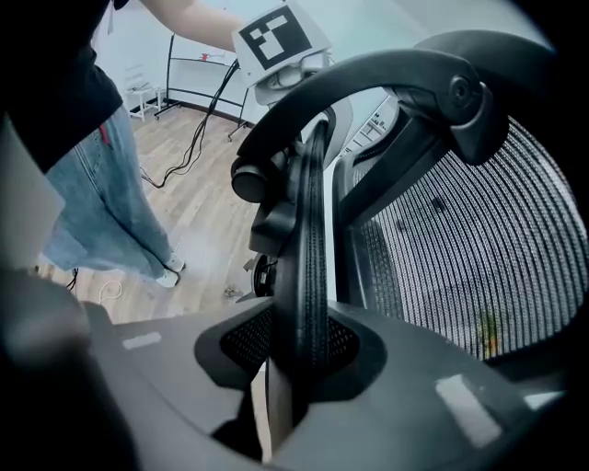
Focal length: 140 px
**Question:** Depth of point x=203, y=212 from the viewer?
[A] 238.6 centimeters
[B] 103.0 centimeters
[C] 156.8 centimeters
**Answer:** [B] 103.0 centimeters

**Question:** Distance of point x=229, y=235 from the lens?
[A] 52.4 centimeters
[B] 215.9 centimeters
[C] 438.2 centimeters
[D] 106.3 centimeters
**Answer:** [D] 106.3 centimeters

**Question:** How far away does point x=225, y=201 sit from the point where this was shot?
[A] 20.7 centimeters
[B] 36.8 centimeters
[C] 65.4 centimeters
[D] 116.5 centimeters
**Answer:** [D] 116.5 centimeters

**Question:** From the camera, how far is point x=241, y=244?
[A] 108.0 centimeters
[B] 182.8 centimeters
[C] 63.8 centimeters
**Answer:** [A] 108.0 centimeters

